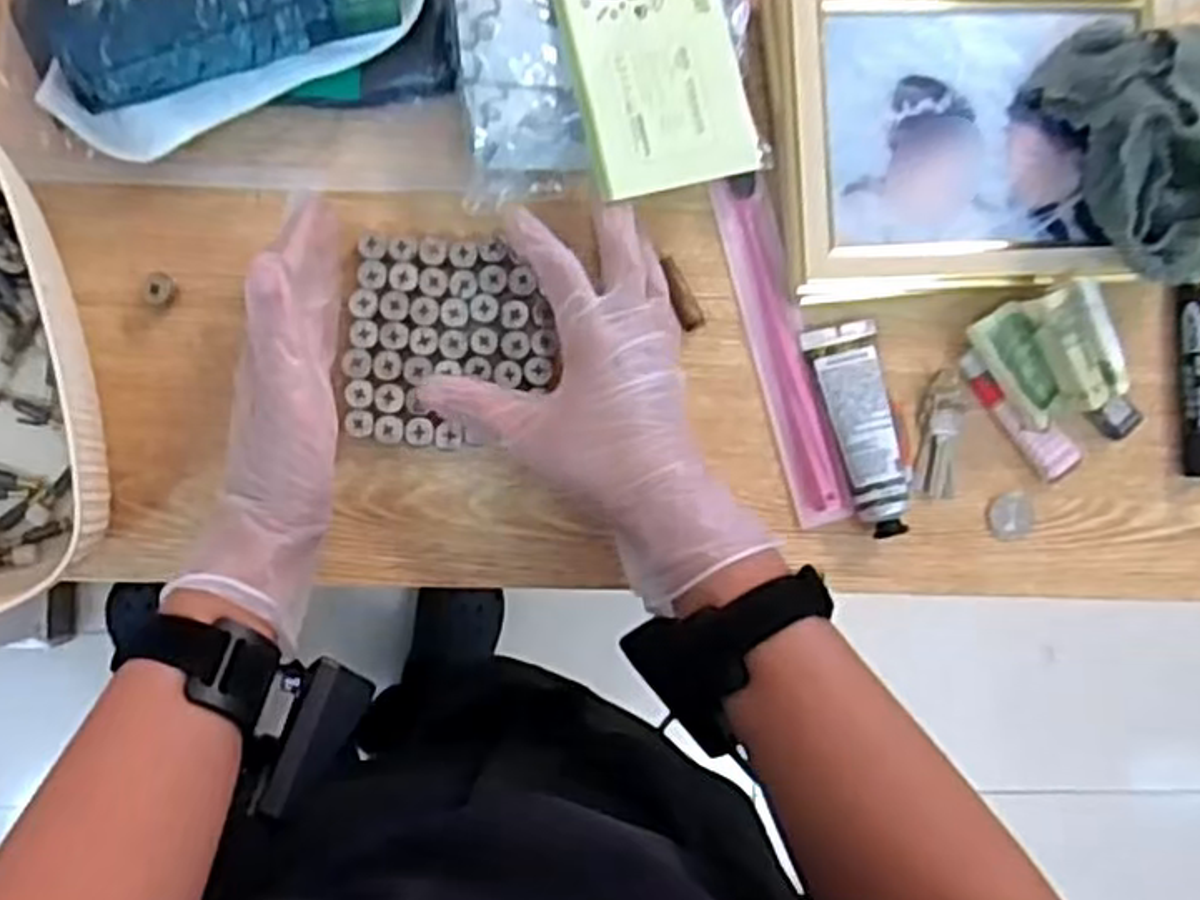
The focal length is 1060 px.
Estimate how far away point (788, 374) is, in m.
0.528
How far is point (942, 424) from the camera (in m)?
0.537
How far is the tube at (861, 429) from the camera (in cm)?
53.3
